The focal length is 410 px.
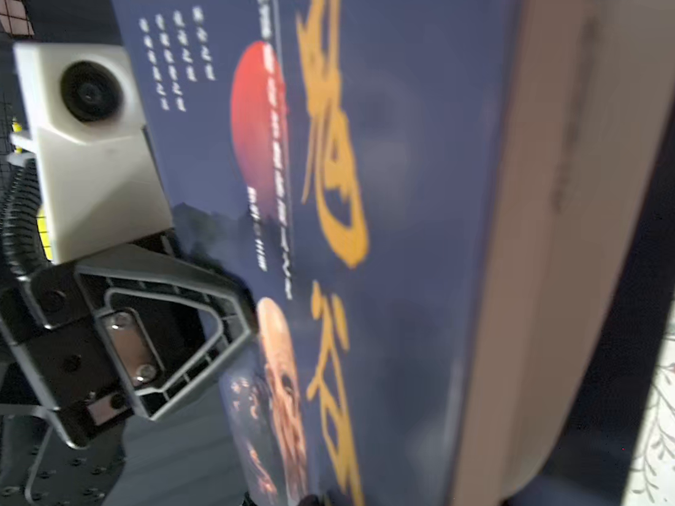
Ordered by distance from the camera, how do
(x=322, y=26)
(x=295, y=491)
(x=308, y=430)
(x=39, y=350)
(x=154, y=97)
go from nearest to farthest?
(x=322, y=26), (x=308, y=430), (x=295, y=491), (x=154, y=97), (x=39, y=350)

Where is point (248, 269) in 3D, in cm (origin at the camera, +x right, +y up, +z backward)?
(-2.4, -0.5, -12.3)

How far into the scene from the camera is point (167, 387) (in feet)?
0.541

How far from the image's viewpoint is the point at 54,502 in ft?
0.795

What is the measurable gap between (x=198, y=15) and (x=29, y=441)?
23.0cm

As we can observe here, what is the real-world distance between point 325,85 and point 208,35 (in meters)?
0.052

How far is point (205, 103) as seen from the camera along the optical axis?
11.5cm

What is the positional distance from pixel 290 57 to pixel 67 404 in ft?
0.517

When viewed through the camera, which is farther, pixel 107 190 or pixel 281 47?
pixel 107 190

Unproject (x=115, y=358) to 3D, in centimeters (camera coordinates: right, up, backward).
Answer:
(-8.1, -3.8, -16.9)

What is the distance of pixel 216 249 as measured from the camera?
0.141 meters

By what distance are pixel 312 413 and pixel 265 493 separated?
10.1 cm

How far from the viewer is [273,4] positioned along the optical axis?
75 mm

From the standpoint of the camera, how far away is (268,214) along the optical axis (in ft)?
0.326

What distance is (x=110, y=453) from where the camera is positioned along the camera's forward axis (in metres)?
0.243

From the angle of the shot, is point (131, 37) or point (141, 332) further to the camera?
point (141, 332)

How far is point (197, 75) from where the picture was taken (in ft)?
0.374

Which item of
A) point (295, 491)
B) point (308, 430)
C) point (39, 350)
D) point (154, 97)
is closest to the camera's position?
point (308, 430)

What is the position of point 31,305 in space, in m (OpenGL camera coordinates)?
(-0.106, -0.019, -0.166)

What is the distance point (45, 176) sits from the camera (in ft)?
0.567

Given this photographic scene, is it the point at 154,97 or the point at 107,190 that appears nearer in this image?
the point at 154,97

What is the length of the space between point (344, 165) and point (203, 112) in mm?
69

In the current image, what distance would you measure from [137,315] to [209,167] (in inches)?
2.75
